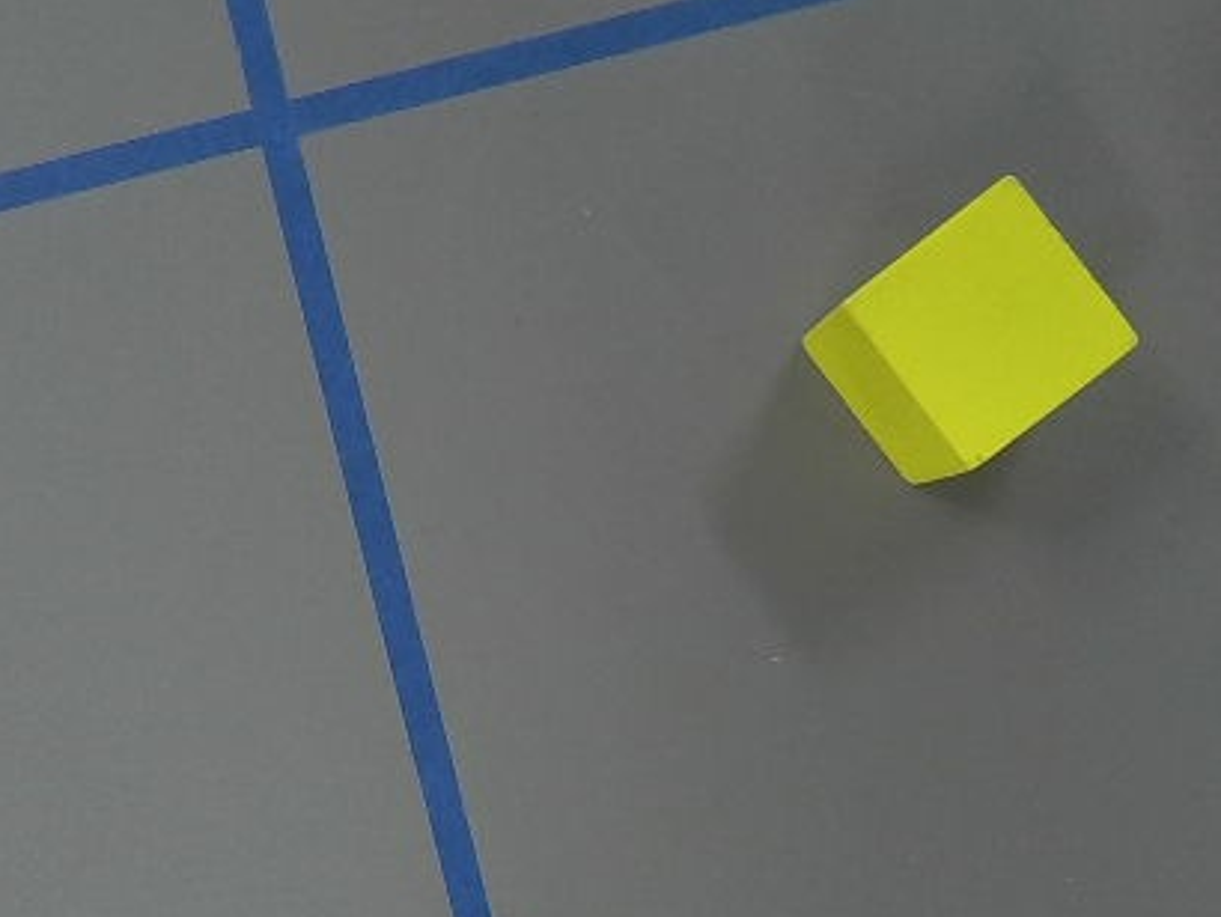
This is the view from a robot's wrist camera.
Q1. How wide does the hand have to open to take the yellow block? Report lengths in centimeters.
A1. 6.5cm

